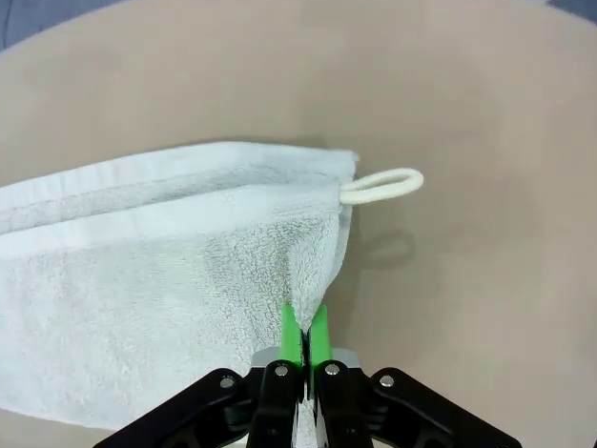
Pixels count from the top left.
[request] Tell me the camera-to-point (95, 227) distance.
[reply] 7.0 inches.
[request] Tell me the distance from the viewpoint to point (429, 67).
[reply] 7.7 inches.
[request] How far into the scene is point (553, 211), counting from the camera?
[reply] 8.0 inches.
